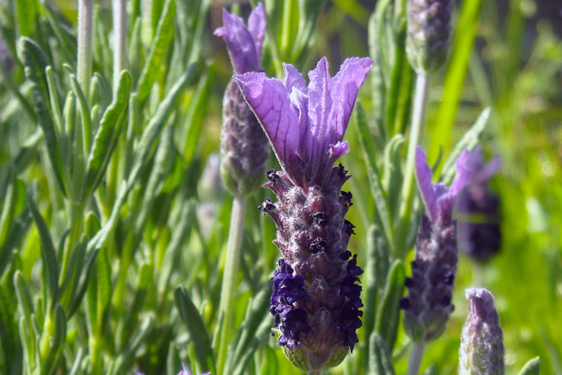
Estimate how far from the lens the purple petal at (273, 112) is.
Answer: 21 centimetres
